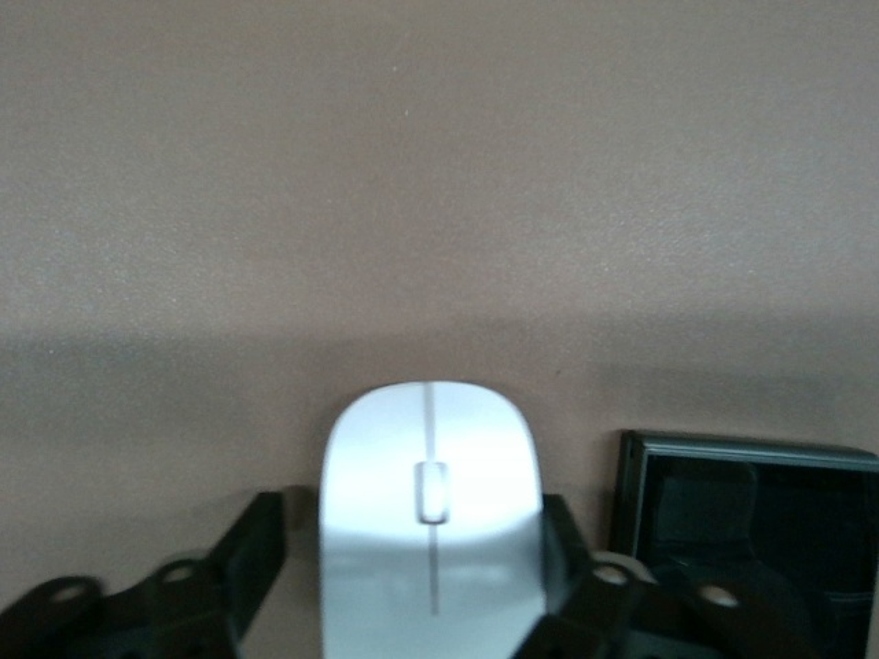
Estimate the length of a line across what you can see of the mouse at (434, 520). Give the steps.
Actual size ≈ 5.4 cm
Endpoints: (319, 520), (540, 520)
Apparent size = 540 - 319 = 221 px
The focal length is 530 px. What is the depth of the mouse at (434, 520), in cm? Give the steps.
Distance from the camera = focal length * actual size / apparent size = 530 * 5.4 / 221 = 13.0 cm
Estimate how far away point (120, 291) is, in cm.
14.7
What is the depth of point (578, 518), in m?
0.155
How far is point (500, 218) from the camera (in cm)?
15.1
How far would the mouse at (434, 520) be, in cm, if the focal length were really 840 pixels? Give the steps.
Distance from the camera = focal length * actual size / apparent size = 840 * 5.4 / 221 = 20.5 cm
